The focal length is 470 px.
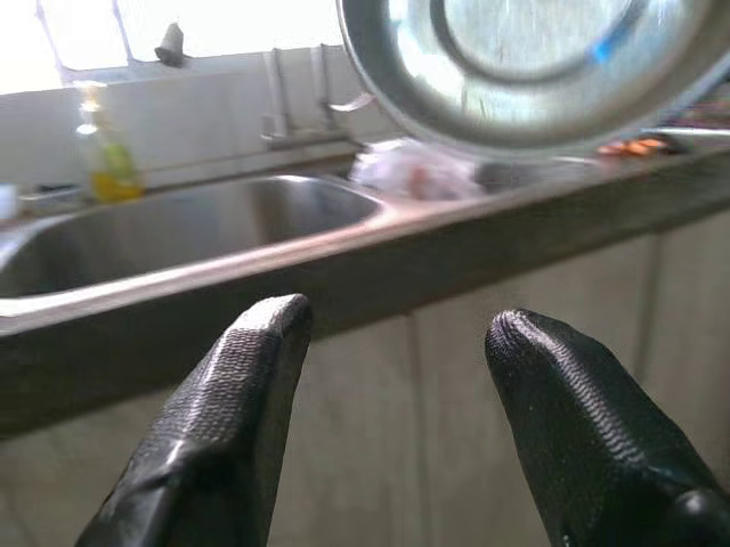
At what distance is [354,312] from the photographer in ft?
1.464

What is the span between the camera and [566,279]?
58.1 cm

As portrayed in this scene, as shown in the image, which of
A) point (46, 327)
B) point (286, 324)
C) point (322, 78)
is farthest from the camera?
point (322, 78)

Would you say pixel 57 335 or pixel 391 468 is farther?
pixel 391 468

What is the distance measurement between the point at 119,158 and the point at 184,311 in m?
0.497

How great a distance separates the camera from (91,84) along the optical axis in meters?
0.763

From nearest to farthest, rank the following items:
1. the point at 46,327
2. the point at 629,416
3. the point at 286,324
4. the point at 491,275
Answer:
the point at 629,416 < the point at 286,324 < the point at 46,327 < the point at 491,275

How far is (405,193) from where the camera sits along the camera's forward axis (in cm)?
62.9

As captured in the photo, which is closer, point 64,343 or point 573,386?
point 573,386

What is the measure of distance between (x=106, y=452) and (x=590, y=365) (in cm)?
44.7

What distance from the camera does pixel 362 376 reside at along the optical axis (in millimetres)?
492

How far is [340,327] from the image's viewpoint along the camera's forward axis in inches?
17.80

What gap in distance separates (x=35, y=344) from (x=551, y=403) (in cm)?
37.9

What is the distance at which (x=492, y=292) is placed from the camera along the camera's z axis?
0.529m

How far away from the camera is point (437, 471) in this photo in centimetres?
59.8

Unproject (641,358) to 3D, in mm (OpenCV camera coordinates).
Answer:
(433, 135, 734)

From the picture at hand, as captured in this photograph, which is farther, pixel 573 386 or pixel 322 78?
pixel 322 78

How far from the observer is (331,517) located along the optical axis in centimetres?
54.7

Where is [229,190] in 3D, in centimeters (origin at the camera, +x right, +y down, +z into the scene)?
(-24.8, -14.7, 83.2)

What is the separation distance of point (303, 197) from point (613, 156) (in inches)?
19.36

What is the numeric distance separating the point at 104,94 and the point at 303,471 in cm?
68.3

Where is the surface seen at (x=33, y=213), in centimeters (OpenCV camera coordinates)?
(-51.2, -9.1, 70.9)

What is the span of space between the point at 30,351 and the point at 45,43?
692 millimetres
